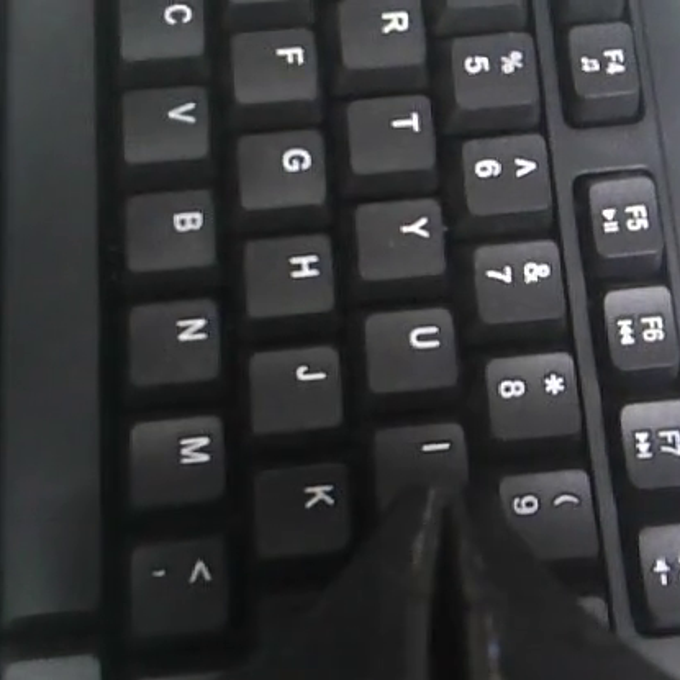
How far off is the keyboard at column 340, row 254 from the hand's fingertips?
around 0.057 m
